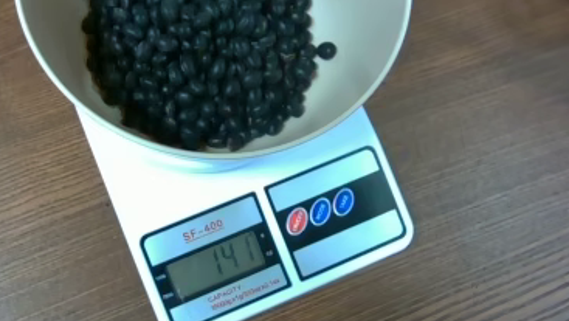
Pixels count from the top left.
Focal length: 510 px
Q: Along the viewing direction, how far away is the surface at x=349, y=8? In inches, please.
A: Its depth is about 10.5 in.
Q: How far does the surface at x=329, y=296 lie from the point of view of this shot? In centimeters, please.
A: Close to 29.3 cm.
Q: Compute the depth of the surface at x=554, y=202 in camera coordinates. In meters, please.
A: Approximately 0.337 m.
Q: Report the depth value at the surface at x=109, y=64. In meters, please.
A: About 0.243 m.
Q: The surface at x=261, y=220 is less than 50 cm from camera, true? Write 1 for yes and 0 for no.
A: 1
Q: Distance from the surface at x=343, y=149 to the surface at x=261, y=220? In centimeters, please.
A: Estimated: 6.2 cm.
